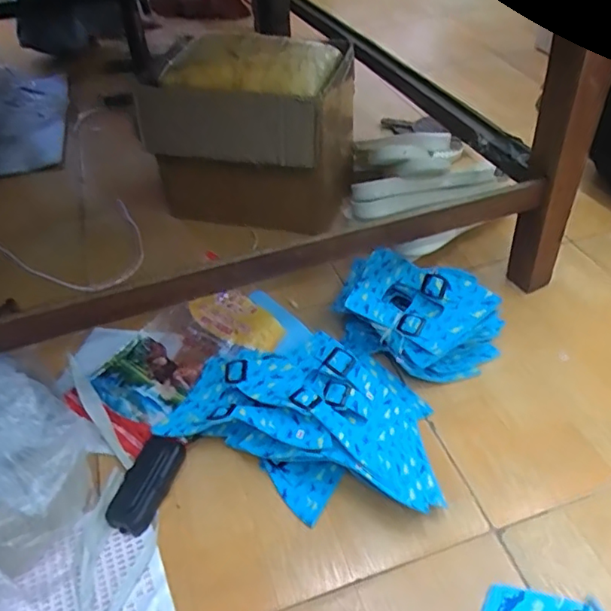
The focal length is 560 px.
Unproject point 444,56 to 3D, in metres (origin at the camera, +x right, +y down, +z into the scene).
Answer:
(0.409, -0.733, 1.655)

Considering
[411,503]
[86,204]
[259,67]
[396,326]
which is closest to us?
[411,503]

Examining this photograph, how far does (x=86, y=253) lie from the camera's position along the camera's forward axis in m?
1.099

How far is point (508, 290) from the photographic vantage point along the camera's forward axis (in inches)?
35.42

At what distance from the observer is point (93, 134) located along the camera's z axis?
1.261m

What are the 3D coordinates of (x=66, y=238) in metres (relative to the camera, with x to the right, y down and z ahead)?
(-0.443, -0.125, 1.041)

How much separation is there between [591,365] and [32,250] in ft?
3.042

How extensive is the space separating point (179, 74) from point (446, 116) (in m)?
0.444

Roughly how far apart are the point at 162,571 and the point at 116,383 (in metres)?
0.261

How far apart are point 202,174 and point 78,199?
44.6 cm

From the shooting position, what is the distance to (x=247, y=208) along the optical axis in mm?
985

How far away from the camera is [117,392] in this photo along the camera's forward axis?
0.738m

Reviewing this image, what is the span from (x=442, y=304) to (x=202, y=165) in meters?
0.467

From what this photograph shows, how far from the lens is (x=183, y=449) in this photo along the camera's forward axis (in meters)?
0.677

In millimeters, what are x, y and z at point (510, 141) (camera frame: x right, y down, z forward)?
(314, -250, 858)

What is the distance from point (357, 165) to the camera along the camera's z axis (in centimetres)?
113.3

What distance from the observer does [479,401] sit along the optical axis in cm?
72.8

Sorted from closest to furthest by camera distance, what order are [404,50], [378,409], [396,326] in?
[378,409]
[396,326]
[404,50]

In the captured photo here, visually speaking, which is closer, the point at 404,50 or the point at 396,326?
the point at 396,326

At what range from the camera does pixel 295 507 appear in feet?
2.059

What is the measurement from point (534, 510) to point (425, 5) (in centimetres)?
196.4

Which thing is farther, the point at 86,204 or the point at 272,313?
the point at 86,204

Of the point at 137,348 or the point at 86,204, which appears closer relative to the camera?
the point at 137,348
